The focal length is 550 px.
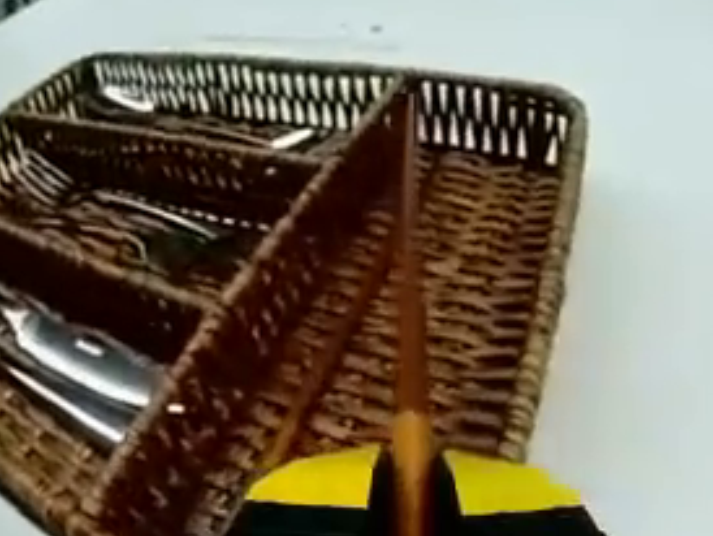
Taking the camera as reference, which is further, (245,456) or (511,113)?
(511,113)

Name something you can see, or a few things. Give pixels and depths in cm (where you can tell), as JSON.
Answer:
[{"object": "brown wicker cutlery basket", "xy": [558, 248], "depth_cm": 18.1}, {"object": "thin brown utensil", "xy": [409, 292]}]

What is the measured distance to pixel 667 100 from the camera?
0.355 meters

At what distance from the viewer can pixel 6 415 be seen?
0.206 meters

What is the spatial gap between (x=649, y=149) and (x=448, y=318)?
194mm

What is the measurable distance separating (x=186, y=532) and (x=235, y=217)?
6.25 inches

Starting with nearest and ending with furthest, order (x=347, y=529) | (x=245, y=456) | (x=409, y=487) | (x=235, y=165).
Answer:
1. (x=347, y=529)
2. (x=409, y=487)
3. (x=245, y=456)
4. (x=235, y=165)

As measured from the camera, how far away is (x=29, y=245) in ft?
0.744

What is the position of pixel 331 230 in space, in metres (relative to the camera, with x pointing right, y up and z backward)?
(-0.011, 0.016, -0.238)

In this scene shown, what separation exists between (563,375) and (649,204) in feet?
0.423

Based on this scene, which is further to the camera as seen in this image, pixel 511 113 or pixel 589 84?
pixel 589 84

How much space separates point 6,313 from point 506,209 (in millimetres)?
265

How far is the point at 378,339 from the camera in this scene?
0.714ft

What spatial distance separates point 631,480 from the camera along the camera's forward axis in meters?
0.167

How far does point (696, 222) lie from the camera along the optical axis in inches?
10.04

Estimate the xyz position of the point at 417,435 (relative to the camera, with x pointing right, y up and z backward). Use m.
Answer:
(0.013, -0.038, -0.120)

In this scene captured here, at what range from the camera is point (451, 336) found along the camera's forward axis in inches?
8.49

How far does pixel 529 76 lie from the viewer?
15.60 inches
